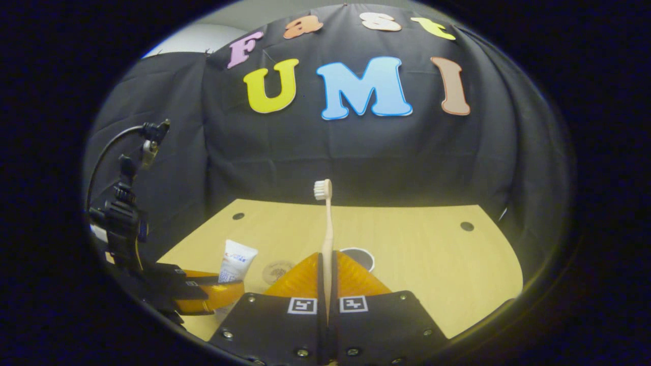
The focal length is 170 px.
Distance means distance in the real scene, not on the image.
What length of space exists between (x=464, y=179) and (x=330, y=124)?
61.7cm

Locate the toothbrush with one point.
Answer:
(327, 223)

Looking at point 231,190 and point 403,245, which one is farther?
point 231,190

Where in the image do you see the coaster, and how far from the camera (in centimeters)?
(276, 271), 32.7 centimeters

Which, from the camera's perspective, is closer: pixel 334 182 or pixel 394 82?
pixel 394 82

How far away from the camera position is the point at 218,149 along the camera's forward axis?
823 millimetres

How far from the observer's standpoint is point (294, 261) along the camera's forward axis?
363mm

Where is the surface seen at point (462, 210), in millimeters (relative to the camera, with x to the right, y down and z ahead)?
(510, 98, 459)

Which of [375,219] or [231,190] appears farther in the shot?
[231,190]

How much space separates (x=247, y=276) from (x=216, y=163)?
81.2cm

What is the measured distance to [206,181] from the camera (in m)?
0.774

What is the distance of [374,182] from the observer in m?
0.647

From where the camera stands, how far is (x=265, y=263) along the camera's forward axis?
1.160 feet

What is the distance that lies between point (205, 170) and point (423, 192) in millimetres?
1169

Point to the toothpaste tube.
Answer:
(235, 260)

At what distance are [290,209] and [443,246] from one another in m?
0.549

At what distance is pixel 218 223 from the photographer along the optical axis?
0.519 meters

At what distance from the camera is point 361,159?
0.627 m

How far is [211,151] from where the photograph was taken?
824mm

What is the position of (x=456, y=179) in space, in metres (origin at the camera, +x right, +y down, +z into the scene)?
(0.529, -0.038, 0.518)
